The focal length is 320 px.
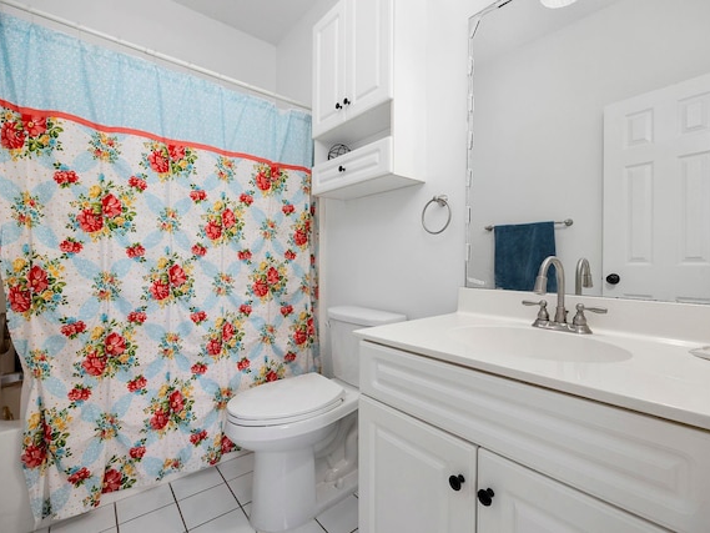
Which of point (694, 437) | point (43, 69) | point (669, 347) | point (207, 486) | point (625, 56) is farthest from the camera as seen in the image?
point (207, 486)

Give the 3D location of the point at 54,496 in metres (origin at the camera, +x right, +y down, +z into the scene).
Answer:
(-1.11, 0.85, 1.24)

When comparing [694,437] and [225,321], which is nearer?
[694,437]

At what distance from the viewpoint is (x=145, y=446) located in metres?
1.43

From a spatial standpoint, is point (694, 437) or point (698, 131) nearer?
point (694, 437)

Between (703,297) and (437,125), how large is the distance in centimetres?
103

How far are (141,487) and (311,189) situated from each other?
1.61 meters

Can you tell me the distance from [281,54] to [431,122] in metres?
1.65

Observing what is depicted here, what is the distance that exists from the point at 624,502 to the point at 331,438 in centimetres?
124

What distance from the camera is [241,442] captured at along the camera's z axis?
1201 millimetres

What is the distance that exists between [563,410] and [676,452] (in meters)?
0.14

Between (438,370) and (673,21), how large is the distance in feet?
3.59

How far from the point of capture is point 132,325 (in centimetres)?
140

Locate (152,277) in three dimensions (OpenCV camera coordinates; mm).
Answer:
(-882, 49, 1444)

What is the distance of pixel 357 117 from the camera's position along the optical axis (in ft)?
4.70

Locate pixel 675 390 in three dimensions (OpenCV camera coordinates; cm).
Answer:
(51, 20, 50)

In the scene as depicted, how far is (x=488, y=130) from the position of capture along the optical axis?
1191 millimetres

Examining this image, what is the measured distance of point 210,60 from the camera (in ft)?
7.18

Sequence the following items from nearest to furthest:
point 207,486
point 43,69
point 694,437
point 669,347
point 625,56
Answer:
point 694,437, point 669,347, point 625,56, point 43,69, point 207,486

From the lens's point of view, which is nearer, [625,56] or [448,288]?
[625,56]

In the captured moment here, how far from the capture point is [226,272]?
5.32ft

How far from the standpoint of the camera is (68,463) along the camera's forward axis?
1268mm

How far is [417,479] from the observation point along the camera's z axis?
31.2 inches
